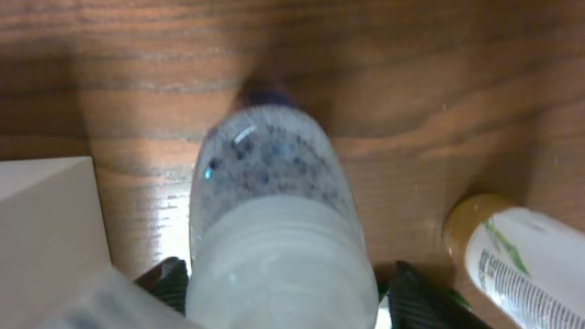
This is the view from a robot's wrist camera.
Estimate depth: point x=156, y=216. Tell me briefly.
Answer:
From where the picture was taken, point x=156, y=216 is about 195 millimeters away.
Please tell me the depth of point x=509, y=112 as seen from the camera. Tell me briefly.
Answer:
The z-distance from the camera to point x=509, y=112 is 197 millimeters.
How far does point x=437, y=227 lie from the point of view of this shot? Tell me briefly.
Answer:
From the lens, point x=437, y=227 is about 211 millimeters away.
Report the depth value at point x=93, y=318. Tell me briefly.
Answer:
Point x=93, y=318 lies at roughly 60 millimeters from the camera.
How much distance lies between point x=562, y=57 and point x=509, y=43, point to point? Tell me briefly.
Answer:
The actual distance between point x=562, y=57 and point x=509, y=43 is close to 32 millimeters.
If you stretched a string from point x=156, y=216 straight to point x=437, y=227, how long would it be? Tell me briefly.
Answer:
A straight line from point x=156, y=216 to point x=437, y=227 would be 161 millimeters long.
Need depth of point x=509, y=43 from the camera. Tell me briefly.
Answer:
Seen from the camera, point x=509, y=43 lies at a depth of 188 millimeters.
